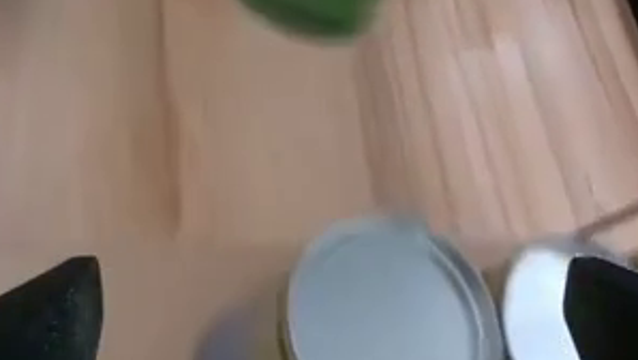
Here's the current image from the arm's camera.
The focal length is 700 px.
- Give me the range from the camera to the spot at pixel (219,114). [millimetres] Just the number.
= 369
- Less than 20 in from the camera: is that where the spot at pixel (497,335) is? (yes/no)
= yes
